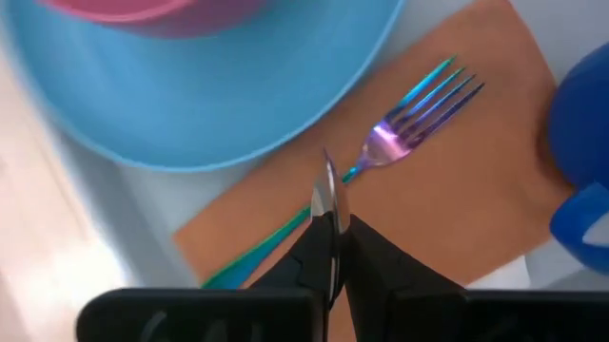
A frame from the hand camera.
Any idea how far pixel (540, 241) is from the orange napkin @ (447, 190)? Around 51 mm, point to point.
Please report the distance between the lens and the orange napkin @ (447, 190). It's 168 mm away.
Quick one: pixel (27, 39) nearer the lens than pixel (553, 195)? No
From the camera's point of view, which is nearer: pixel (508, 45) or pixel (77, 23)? Pixel (508, 45), by the look of it.
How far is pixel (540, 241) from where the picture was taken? It's roughly 157 mm from the lens.
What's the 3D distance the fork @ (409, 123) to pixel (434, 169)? Looks like 29 mm.
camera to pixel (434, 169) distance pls Estimated at 170 mm.
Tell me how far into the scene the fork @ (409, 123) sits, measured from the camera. Roughly 171 mm.
